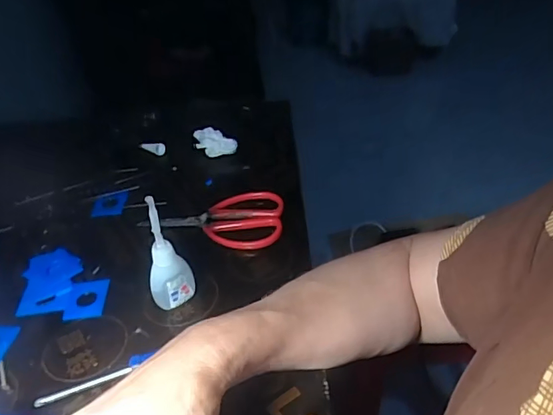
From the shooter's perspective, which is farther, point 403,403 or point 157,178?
point 403,403

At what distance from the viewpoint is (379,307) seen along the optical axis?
34.6cm

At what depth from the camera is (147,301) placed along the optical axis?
1.364ft

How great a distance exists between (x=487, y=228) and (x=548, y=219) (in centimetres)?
5.4

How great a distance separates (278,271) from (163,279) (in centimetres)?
10.3

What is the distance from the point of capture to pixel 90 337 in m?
0.395

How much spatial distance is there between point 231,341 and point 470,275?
166 mm

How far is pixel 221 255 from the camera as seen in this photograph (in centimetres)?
45.3

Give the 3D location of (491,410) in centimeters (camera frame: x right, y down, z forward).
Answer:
(11.8, 11.2, 24.6)

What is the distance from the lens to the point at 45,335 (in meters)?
0.404

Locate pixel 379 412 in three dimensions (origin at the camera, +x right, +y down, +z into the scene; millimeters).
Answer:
(211, 421, 938)

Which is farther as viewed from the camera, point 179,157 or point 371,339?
point 179,157

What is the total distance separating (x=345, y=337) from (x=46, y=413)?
0.214 metres

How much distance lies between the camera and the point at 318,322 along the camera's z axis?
0.322 metres

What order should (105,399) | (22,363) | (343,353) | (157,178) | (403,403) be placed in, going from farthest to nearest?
1. (403,403)
2. (157,178)
3. (22,363)
4. (343,353)
5. (105,399)

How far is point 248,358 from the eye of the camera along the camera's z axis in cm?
28.9

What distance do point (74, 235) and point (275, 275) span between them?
8.24 inches

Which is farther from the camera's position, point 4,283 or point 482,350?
point 4,283

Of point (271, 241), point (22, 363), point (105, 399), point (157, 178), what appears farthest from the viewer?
point (157, 178)

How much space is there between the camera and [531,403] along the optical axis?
0.716 feet

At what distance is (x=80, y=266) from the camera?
1.492ft

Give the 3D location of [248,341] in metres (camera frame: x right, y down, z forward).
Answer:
(-0.017, 0.082, 0.288)

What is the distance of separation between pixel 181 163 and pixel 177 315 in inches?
8.93
